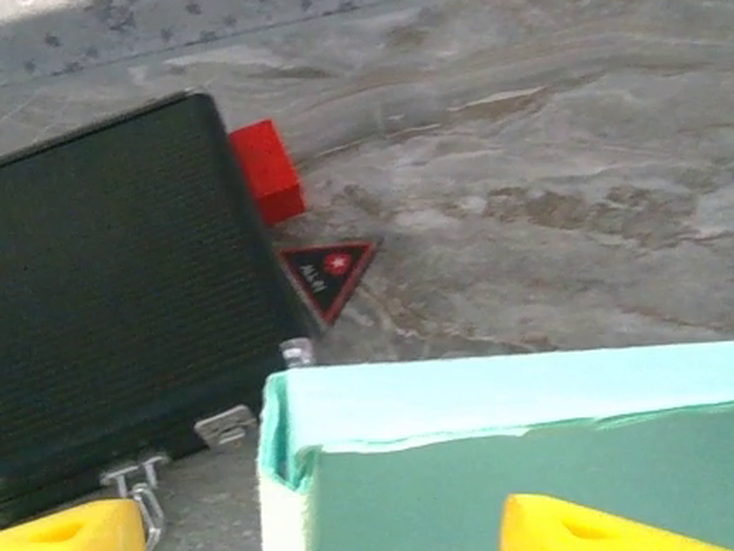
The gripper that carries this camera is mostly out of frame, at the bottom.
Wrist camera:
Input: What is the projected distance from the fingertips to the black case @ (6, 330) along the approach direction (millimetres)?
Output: Around 228 mm to go.
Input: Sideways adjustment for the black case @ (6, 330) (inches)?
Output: Best guess: 6.2 in to the left.
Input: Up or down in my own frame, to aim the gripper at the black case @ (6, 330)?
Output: Move down.
